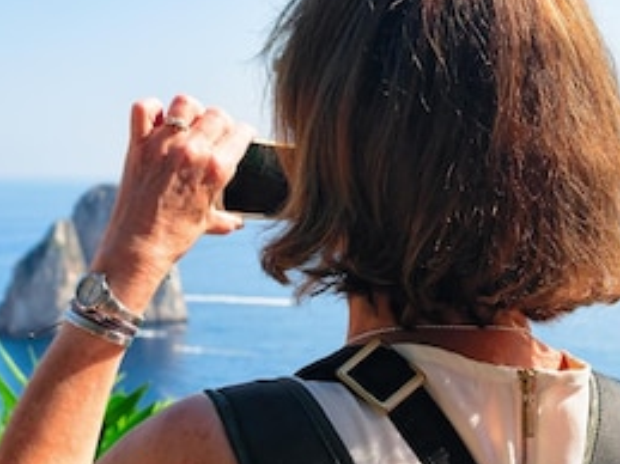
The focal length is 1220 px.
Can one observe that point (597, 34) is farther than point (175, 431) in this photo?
Yes

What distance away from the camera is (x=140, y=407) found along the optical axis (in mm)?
1580

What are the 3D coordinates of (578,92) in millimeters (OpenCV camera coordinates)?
(154, -81, 703)

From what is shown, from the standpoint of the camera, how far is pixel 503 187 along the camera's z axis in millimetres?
681

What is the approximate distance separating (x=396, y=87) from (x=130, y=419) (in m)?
0.95

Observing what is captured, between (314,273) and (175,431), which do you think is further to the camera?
(314,273)

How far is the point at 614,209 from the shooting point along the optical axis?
0.73 meters

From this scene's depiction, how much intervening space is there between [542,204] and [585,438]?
5.2 inches

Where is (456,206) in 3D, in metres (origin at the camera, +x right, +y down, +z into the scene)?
(0.08, -0.01, 0.67)

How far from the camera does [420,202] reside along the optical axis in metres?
0.67

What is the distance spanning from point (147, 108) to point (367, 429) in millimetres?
234

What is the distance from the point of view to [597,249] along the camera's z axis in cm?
72

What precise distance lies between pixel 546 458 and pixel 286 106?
0.25 m

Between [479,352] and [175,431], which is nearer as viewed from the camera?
[175,431]

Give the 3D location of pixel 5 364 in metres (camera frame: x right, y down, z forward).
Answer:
(-0.41, 0.18, 1.64)

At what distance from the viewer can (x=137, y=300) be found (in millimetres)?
689

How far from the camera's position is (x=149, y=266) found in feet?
2.28

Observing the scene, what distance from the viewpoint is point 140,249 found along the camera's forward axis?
0.69 meters

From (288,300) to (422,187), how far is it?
18 cm

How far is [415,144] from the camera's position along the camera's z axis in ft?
2.20

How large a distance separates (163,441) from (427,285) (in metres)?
0.18
